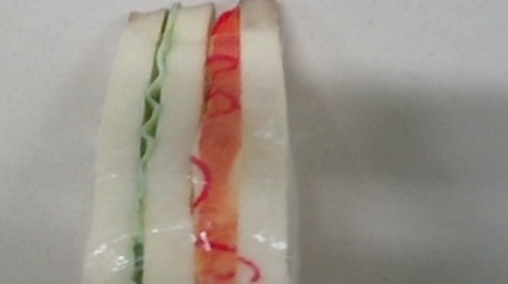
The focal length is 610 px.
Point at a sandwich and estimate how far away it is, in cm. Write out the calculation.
Location: (191, 266)
Edges: (83, 271), (291, 271)
Size in pixels = 291 - 83 = 208 px
Actual size ≈ 4.4 cm
Distance from the camera = focal length × actual size / size in pixels = 610 × 4.4 / 208 = 12.9 cm
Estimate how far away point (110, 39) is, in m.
0.194
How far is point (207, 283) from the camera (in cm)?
12.5
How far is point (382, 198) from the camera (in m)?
0.202
